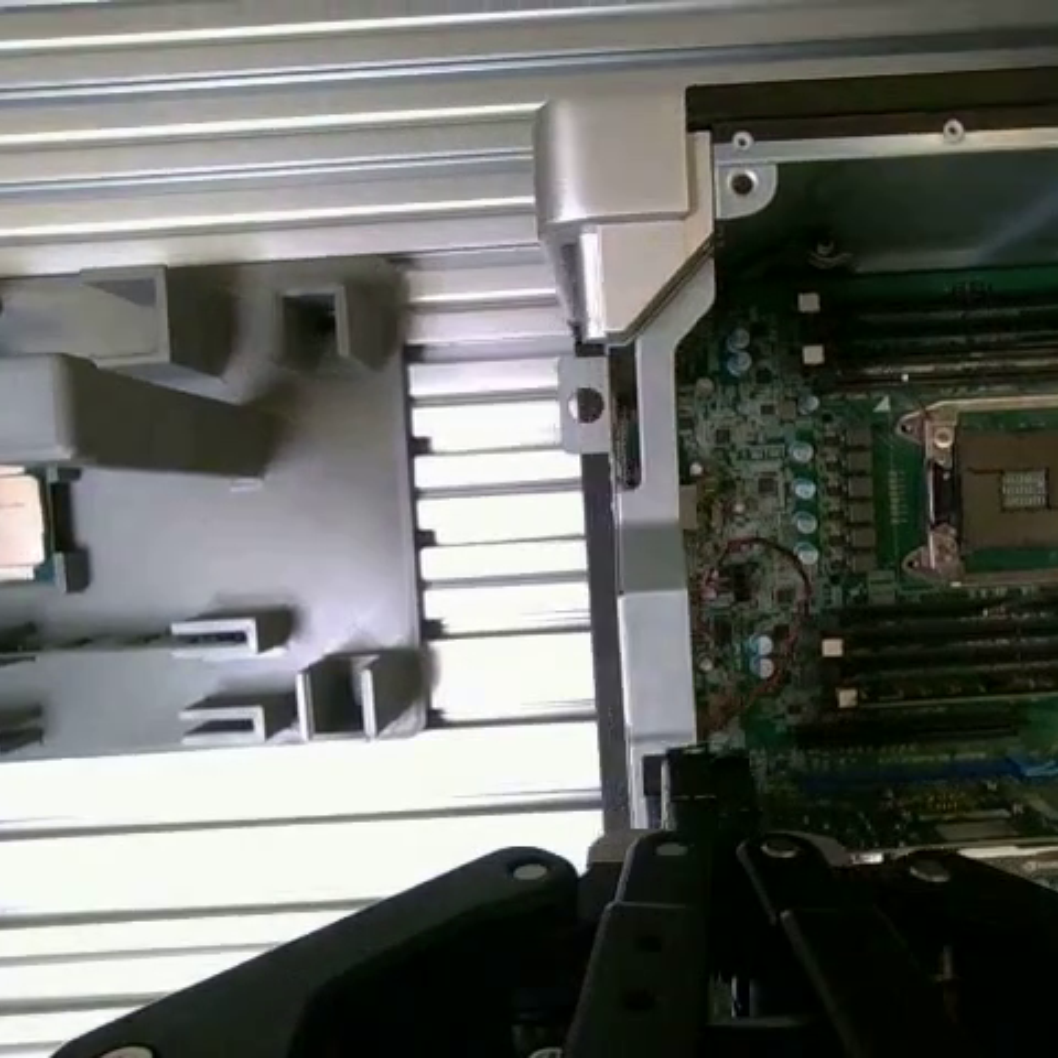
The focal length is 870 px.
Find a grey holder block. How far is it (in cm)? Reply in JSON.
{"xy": [45, 408], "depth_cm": 22.7}
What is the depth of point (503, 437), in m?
0.365
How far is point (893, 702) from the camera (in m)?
0.353
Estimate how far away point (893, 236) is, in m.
0.312
